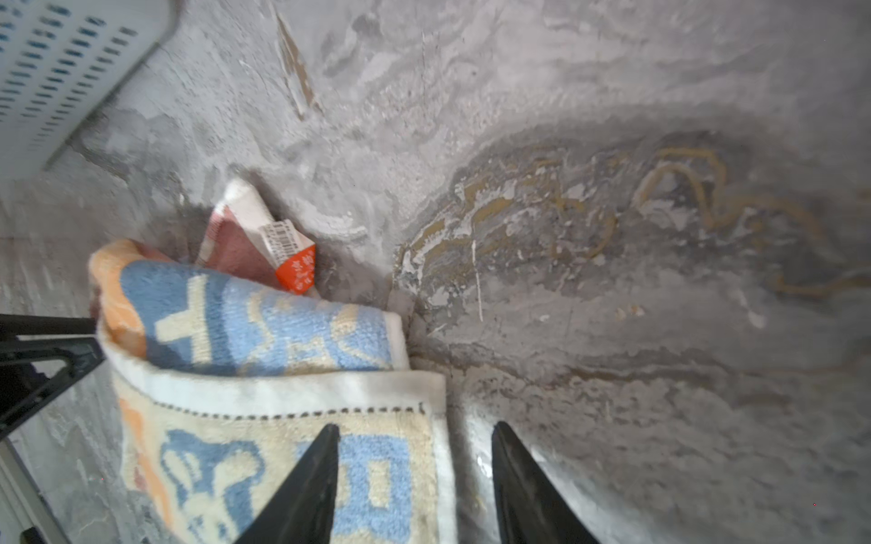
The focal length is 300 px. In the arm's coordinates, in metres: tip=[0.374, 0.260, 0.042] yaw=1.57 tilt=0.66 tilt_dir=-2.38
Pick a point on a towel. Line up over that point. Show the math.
Towel: at (263, 324)
Going straight down, the gripper lands at: (427, 424)
Gap right in the picture ≈ -0.059 m
Gap up in the picture ≈ 0.030 m
Picture right, in the arm's axes = (cos(yaw), sin(yaw)) = (cos(1.57), sin(1.57)) = (0.001, 1.000)
Picture up, in the arm's axes = (-sin(yaw), cos(yaw)) = (-1.000, 0.001)
Move = gap right · picture right + gap up · picture up = -0.059 · (0.001, 1.000) + 0.030 · (-1.000, 0.001) = (-0.030, -0.059) m
Goal = tip + move = (0.374, 0.260) + (-0.030, -0.059) = (0.344, 0.201) m
Distance to move = √((-0.030)² + (-0.059)²) = 0.066 m
Lined up to begin with (within 0.02 m)? 0.066 ≥ 0.02, so no
